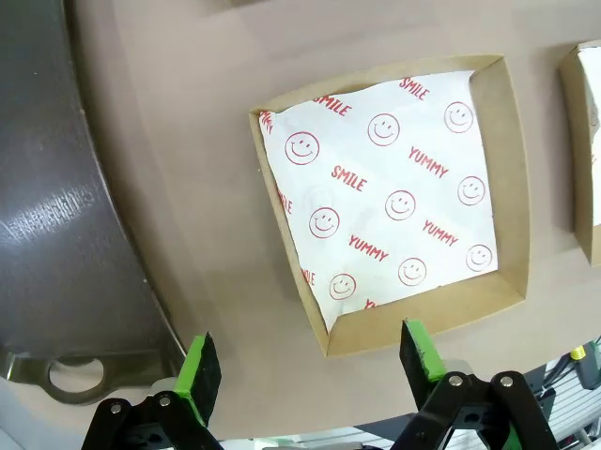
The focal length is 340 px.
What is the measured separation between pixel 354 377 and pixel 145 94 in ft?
0.771

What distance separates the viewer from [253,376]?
235 mm

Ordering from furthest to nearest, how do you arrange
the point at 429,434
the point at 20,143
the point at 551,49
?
the point at 20,143
the point at 551,49
the point at 429,434

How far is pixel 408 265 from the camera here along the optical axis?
200mm

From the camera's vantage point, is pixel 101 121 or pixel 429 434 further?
pixel 101 121

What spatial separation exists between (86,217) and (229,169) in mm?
106

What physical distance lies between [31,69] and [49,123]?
0.046 metres

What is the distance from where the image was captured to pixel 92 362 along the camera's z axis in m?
0.238

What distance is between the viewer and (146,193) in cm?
19.2

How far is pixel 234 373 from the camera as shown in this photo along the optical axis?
23.4cm

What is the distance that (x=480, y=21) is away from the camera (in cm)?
15.0

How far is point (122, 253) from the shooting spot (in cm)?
20.3

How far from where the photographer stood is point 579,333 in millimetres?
217

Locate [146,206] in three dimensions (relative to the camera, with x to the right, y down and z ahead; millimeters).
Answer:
(-94, -14, 194)

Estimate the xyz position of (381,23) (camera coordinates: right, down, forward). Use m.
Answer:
(0.044, -0.111, 0.156)

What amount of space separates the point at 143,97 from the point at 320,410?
0.256m

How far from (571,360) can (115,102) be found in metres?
0.660

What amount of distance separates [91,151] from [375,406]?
27.3cm

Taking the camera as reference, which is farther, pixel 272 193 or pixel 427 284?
pixel 427 284

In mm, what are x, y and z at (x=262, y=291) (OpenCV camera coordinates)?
(-23, 39, 210)

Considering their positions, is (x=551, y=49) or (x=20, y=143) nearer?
(x=551, y=49)

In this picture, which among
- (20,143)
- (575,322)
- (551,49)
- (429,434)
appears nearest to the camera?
(429,434)

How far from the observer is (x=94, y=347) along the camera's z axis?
23.3cm
